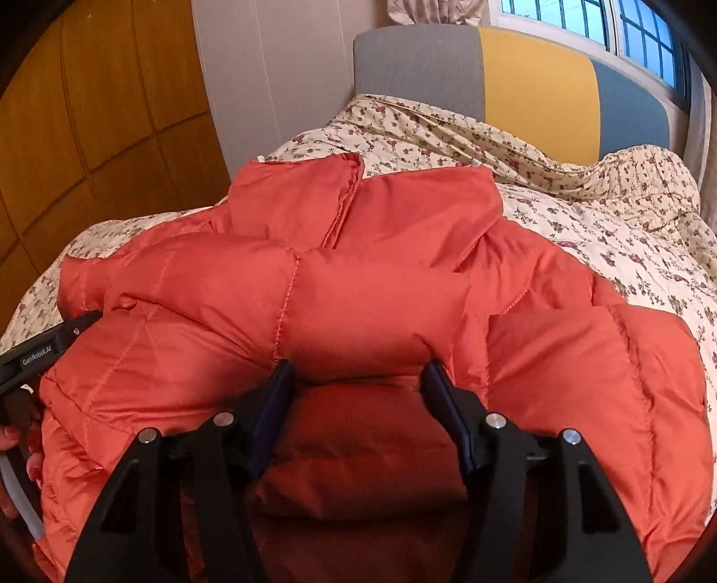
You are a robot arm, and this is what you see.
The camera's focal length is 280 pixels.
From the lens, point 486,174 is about 176 millimetres away.
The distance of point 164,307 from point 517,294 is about 185 millimetres.
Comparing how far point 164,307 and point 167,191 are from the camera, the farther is point 167,191.
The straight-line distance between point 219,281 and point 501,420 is 121 millimetres.
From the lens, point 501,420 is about 71 millimetres away.
